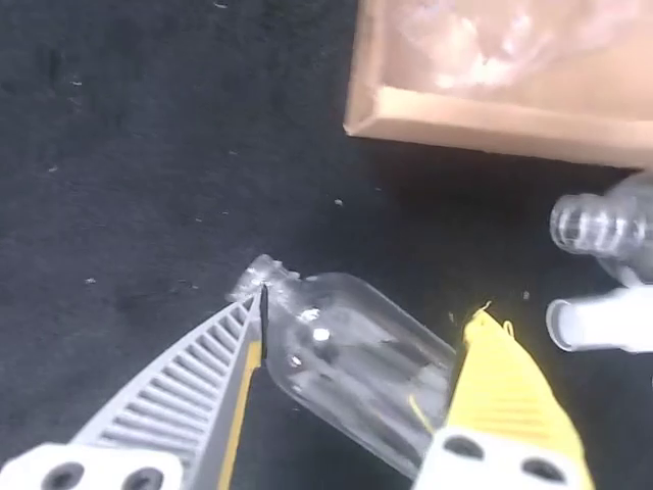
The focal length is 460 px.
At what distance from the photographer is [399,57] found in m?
0.160

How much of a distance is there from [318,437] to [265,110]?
0.119 metres

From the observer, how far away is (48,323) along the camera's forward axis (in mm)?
161

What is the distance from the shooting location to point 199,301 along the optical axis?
163 millimetres

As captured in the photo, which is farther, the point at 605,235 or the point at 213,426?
the point at 605,235

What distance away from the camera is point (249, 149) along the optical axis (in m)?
0.162

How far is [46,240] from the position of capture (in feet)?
0.521

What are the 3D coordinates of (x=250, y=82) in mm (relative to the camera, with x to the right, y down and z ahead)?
(-22, -54, 160)

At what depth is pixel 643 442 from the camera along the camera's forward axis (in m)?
0.181

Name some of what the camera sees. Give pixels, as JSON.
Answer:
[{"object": "bare bottle", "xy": [357, 358]}]

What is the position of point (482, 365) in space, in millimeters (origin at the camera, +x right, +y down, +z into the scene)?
(38, 29, 105)

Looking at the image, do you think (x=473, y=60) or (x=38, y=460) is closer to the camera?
(x=38, y=460)

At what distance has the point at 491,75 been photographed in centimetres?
16.5

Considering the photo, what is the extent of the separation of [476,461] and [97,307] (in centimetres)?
13.4

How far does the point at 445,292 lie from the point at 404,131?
0.213 ft

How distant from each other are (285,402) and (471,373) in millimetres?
85

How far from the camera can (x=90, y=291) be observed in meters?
0.161
